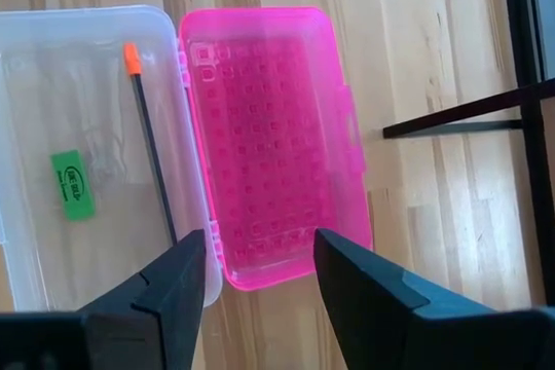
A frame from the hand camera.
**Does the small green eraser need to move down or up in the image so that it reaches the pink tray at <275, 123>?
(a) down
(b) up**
(b)

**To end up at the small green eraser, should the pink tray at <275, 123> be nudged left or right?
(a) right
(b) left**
(b)

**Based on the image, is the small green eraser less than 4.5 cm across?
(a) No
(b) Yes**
(b)

